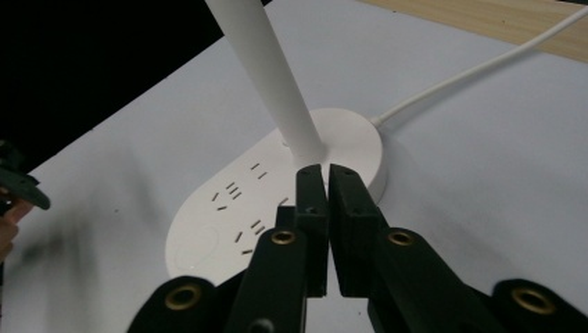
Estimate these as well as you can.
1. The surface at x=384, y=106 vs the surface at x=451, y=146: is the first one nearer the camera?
No
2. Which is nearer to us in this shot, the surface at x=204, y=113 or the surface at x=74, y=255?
The surface at x=74, y=255
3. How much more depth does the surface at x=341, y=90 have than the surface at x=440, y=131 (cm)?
6.7cm
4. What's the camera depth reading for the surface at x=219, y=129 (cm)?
33.2cm
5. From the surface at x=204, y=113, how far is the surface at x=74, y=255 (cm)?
20.0cm
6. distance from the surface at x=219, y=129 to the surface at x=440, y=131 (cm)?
21.9cm
